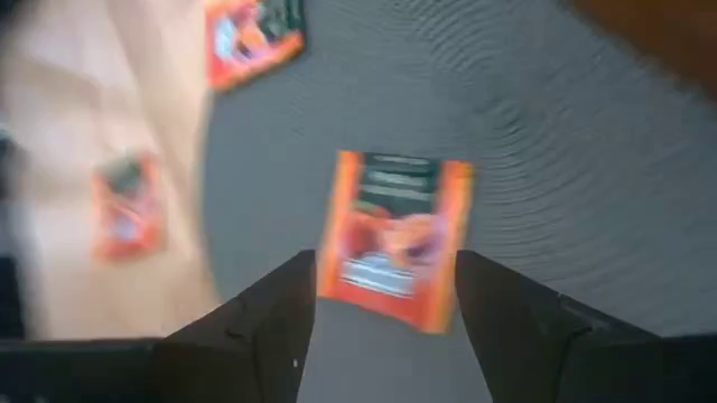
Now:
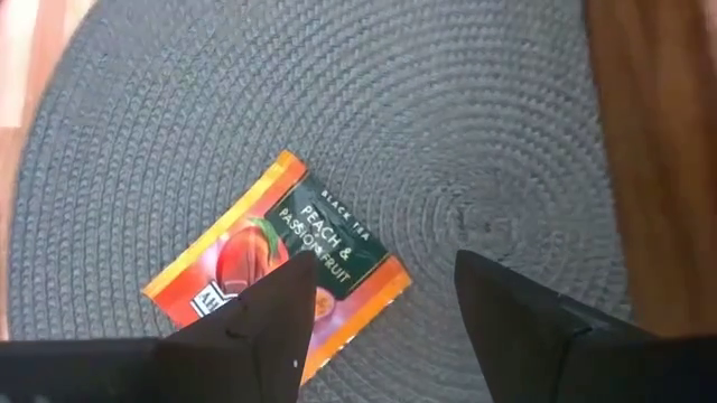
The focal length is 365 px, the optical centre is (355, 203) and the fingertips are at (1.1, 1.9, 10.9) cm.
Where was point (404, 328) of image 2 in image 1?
[493, 195]
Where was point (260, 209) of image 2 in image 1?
[350, 197]
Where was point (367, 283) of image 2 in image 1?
[445, 188]
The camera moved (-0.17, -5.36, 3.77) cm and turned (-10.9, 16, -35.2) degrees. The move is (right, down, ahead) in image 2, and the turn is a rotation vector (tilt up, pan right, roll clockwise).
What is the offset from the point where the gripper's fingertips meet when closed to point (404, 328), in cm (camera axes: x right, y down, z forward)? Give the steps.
In image 1: (493, 195)
Lens distortion: small
With the camera's turn undone = (493, 195) rotated by (10.9, -16, 35.2) degrees = (392, 179)
Disparity in y = 179 − 328 = -149 px
Pixels from centre = 179 − 203 = -24 px
Depth = (focal length × move down − pixels from centre × move ahead) ÷ disparity = (365 × (-5.36) − (-24) × 3.77) ÷ (-149) = (-1956.4 − (-90.48)) ÷ (-149) = -1865.92 ÷ (-149) = 12.5 cm
Right of the camera = (x − centre x) × depth ÷ focal length = (404 − 355) × 12.5 ÷ 365 = 1.7 cm
Down from the camera = (y − centre y) × depth ÷ focal length = (328 − 203) × 12.5 ÷ 365 = 4.3 cm
Offset = (right, down, depth) − fingertips = (1.7, 4.3, 12.5) − (1.1, 1.9, 10.9) = (0.6, 2.4, 1.6) cm
Between the fingers? no
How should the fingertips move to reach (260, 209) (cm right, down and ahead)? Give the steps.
In image 1: (350, 197)
Lens distortion: small
With the camera's turn undone = (350, 197) rotated by (10.9, -16, 35.2) degrees = (277, 95)
Disparity in y = 95 − 209 = -114 px
Pixels from centre = 95 − 203 = -108 px
Depth = (focal length × move down − pixels from centre × move ahead) ÷ disparity = (365 × (-5.36) − (-108) × 3.77) ÷ (-114) = (-1956.4 − (-407.16)) ÷ (-114) = -1549.24 ÷ (-114) = 13.6 cm
Right of the camera = (x − centre x) × depth ÷ focal length = (260 − 355) × 13.6 ÷ 365 = -3.5 cm
Down from the camera = (y − centre y) × depth ÷ focal length = (209 − 203) × 13.6 ÷ 365 = 0.2 cm
Offset = (right, down, depth) − fingertips = (-3.5, 0.2, 13.6) − (1.1, 1.9, 10.9) = (-4.6, -1.7, 2.7) cm
Between the fingers? no
